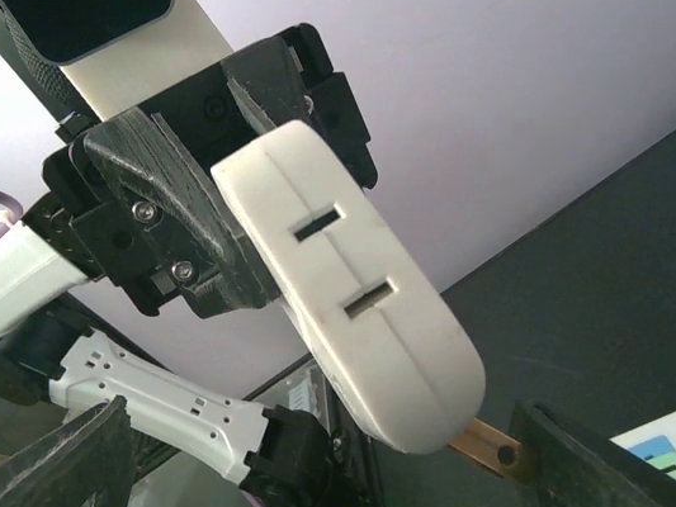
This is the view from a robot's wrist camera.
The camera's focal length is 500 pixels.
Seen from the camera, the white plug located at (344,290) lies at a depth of 65 millimeters.
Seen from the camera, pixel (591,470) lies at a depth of 75 millimeters.
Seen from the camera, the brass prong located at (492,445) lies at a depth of 86 millimeters.
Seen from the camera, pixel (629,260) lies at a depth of 533 millimeters.
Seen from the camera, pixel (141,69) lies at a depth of 150 millimeters.
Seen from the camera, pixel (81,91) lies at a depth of 150 millimeters.
